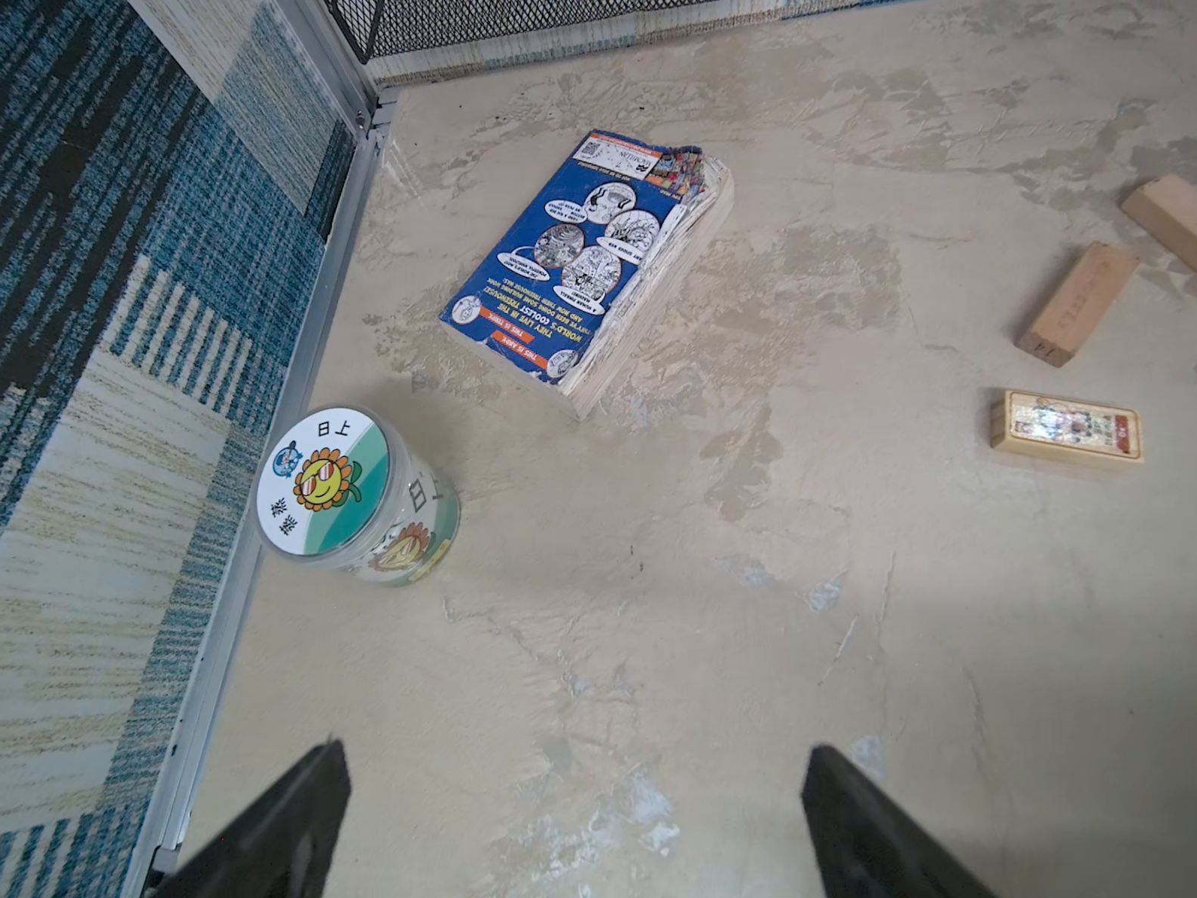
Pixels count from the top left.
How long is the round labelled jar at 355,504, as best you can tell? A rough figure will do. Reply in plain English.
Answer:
0.11 meters, roughly.
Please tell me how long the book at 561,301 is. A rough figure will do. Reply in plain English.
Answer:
Best guess, 0.20 meters.
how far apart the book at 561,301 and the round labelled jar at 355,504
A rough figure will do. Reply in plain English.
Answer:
It's about 0.18 meters.
